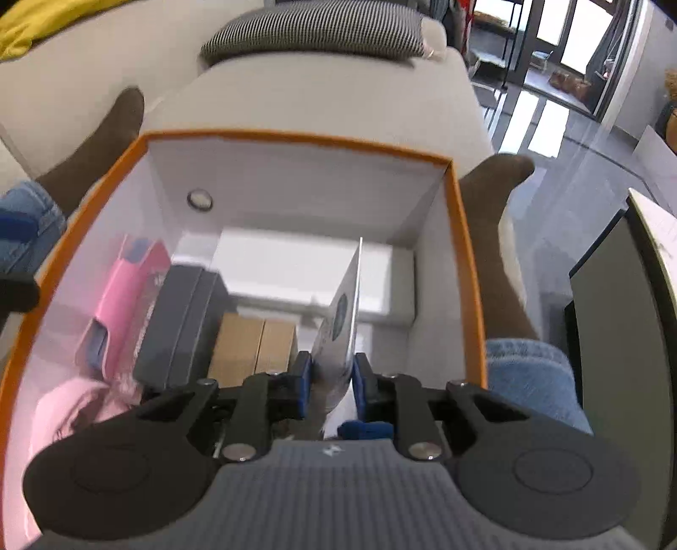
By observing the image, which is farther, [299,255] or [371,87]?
[371,87]

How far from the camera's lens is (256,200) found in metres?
0.25

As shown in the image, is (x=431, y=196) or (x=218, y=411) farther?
(x=431, y=196)

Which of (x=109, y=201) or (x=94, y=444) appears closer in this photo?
(x=94, y=444)

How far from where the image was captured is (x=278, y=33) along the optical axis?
572mm

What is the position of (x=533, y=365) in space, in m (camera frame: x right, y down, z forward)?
(0.117, 0.049, 0.154)

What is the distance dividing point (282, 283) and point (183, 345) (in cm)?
11.5

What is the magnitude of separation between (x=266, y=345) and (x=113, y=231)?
13.1cm

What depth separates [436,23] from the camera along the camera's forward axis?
30.25 inches

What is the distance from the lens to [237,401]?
0.08m

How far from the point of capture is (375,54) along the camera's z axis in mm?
613

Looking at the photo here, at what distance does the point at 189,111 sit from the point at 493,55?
223.0cm

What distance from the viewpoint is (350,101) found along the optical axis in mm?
477

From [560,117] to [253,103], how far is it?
226.8 cm

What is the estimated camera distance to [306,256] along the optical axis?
0.27 m

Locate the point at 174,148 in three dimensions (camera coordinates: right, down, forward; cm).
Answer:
(-12.0, -10.0, 20.6)

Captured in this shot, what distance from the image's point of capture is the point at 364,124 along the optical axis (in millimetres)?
437

